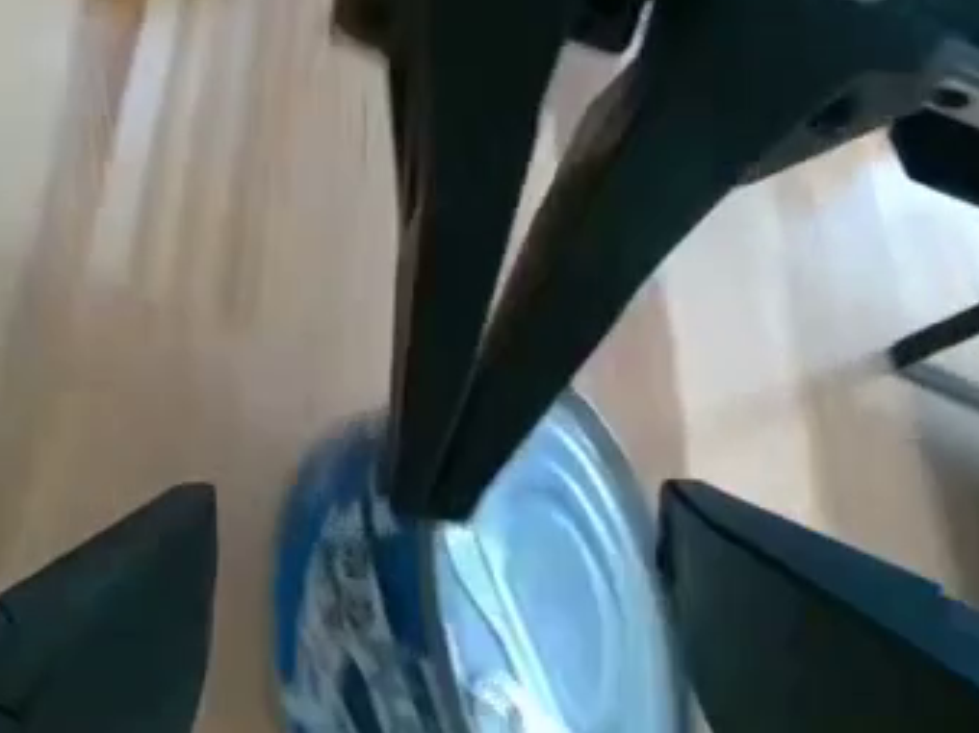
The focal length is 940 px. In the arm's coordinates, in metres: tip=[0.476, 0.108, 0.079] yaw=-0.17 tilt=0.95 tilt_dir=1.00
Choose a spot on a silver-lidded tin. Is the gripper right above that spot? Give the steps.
Silver-lidded tin: pixel (480, 691)
Going straight down, the gripper lands at: (340, 575)
Gap right in the picture ≈ 0.018 m
Gap up in the picture ≈ -0.015 m
Picture right, in the arm's axes = (cos(yaw), sin(yaw)) = (cos(-0.17), sin(-0.17)) = (0.986, -0.169)
Picture up, in the arm's axes = (-sin(yaw), cos(yaw)) = (0.169, 0.986)
Move = gap right × picture right + gap up × picture up = 0.018 × (0.986, -0.169) + (-0.015) × (0.169, 0.986) = (0.015, -0.018) m
Goal = tip + move = (0.476, 0.108) + (0.015, -0.018) = (0.491, 0.090) m
Length of the move = √(0.015² + (-0.018)²) = 0.023 m
Lined up (within 0.02 m)? 0.023 ≥ 0.02, so no
